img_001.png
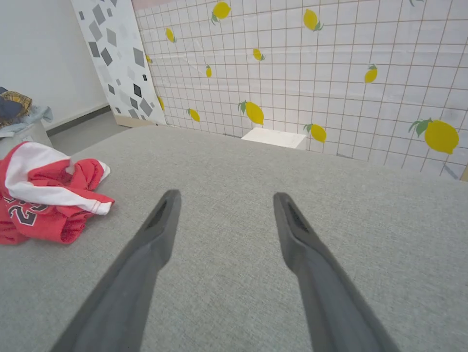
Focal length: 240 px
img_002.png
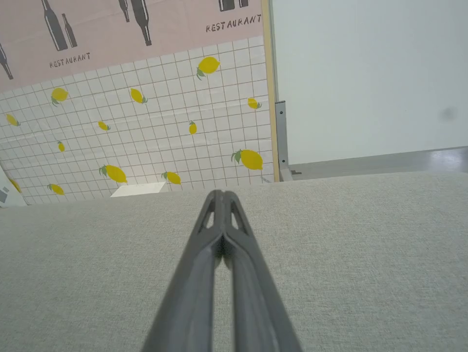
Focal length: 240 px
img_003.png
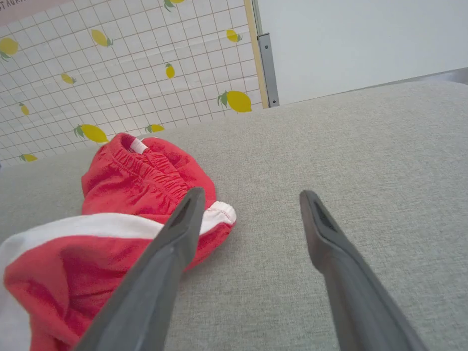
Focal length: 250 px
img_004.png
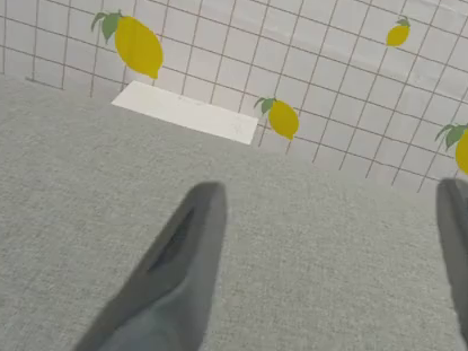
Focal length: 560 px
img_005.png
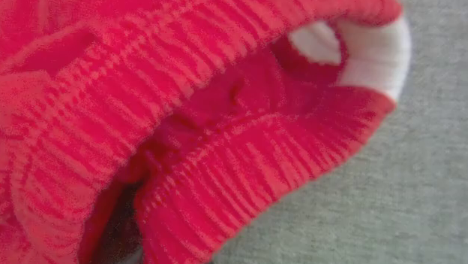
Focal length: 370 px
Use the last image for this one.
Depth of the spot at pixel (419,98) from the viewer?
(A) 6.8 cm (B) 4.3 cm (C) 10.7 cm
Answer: (C)
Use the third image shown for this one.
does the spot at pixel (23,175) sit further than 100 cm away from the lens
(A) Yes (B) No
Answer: (B)
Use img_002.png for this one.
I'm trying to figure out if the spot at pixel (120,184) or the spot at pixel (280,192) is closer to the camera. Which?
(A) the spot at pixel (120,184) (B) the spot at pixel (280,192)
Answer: (B)
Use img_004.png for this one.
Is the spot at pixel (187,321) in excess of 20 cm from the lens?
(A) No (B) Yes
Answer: (A)
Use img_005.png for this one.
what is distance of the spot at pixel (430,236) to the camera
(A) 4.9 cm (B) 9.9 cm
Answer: (B)
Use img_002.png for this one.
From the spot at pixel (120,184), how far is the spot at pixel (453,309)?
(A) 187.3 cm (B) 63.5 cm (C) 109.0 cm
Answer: (C)
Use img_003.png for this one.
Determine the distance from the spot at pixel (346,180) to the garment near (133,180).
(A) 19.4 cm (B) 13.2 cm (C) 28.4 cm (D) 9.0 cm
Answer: (A)
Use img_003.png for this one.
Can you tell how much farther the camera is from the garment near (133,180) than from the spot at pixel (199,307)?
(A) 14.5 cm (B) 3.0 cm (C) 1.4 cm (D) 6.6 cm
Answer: (D)
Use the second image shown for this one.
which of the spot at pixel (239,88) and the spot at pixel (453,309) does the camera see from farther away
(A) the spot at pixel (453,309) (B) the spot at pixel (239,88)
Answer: (B)
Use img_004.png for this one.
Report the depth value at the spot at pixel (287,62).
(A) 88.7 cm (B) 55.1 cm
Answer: (A)
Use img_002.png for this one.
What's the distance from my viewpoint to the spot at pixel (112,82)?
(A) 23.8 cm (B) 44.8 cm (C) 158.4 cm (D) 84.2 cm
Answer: (D)
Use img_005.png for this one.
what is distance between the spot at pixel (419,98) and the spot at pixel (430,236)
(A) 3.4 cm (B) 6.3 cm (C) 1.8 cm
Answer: (A)
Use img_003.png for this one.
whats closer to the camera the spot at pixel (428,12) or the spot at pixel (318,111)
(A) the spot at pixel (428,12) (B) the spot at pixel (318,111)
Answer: (B)
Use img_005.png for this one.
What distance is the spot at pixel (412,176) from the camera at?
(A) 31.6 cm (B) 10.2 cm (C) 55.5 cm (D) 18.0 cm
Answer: (B)
